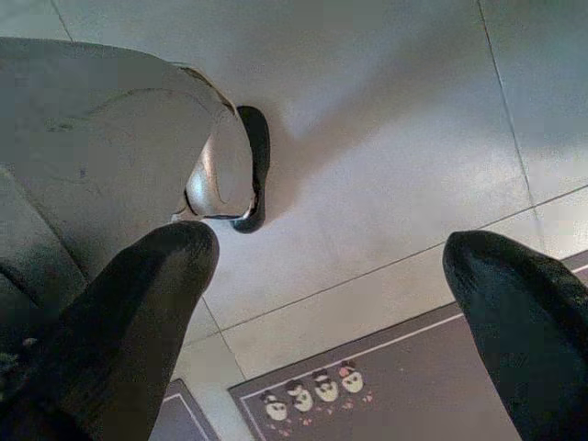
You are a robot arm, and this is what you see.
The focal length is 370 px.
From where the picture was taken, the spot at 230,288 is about 631 millimeters away.
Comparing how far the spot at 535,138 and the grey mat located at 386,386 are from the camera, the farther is the grey mat located at 386,386.
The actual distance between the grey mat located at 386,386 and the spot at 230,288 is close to 332 millimeters.
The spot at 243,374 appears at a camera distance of 666 millimeters.
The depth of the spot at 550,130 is 559 millimeters.
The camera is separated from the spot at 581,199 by 587 millimeters.
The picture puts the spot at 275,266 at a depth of 621 millimeters.
